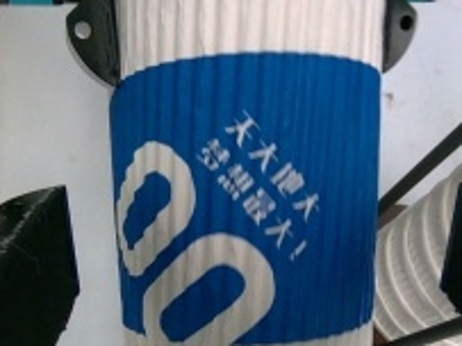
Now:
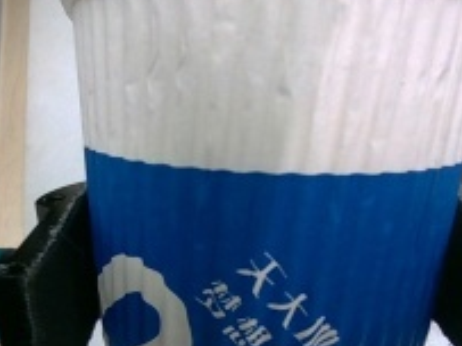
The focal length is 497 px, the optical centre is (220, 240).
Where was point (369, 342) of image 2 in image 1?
on the gripper
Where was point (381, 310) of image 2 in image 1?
on the gripper
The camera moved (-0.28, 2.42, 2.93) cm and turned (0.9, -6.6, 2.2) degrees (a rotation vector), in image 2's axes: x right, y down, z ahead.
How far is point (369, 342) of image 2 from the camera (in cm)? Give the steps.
In image 1: it moves with the camera, so can't triangulate
Estimated depth ≈ 7.4 cm
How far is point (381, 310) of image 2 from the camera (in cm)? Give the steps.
In image 1: it moves with the camera, so can't triangulate
Estimated depth ≈ 7.2 cm
